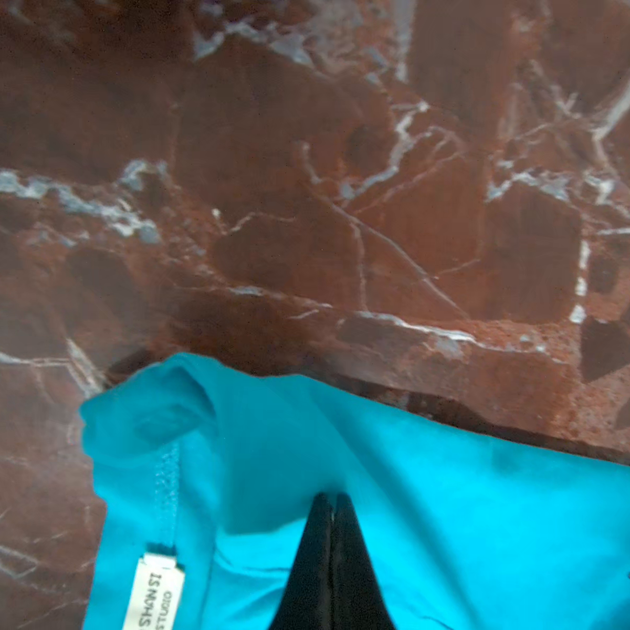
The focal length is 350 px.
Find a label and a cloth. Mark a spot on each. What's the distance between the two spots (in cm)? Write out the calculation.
Label: at (154, 602), depth ≈ 12.2 cm
Cloth: at (507, 532), depth ≈ 14.2 cm
Gap across the image ≈ 13.3 cm
Depth gap = 14.2 - 12.2 = 2.0 cm
Total distance = √(gap across the image² + depth gap²) = √(13.3² + 2.0²) = 13.4 cm
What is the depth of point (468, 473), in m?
0.129
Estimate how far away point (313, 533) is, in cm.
7.8
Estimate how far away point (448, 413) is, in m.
0.129
